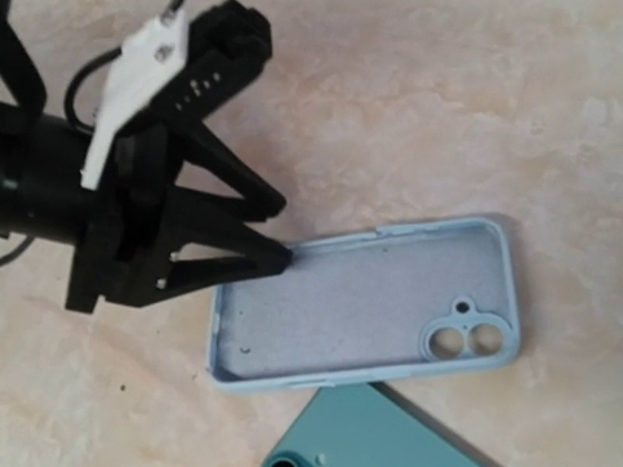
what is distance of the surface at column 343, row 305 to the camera 0.326 m
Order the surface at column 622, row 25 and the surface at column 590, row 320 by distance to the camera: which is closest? The surface at column 590, row 320
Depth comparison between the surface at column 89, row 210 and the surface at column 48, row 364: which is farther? The surface at column 48, row 364
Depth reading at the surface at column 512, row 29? 0.365 m
